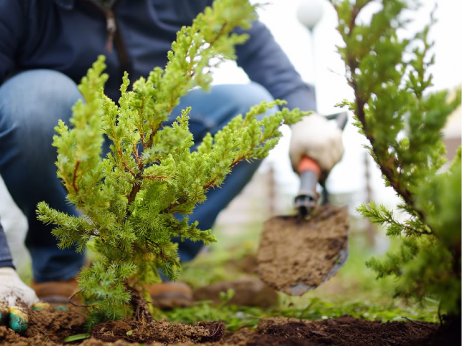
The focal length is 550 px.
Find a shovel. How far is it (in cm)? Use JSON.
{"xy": [306, 237], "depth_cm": 98.2}
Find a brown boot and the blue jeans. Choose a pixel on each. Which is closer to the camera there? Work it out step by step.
Brown boot: at (170, 295), depth ≈ 101.5 cm
Blue jeans: at (37, 156), depth ≈ 88.5 cm
Depths: 88.5 < 101.5
Answer: blue jeans
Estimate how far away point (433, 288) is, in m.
0.553
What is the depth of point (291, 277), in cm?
91.9
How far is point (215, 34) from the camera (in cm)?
59.7
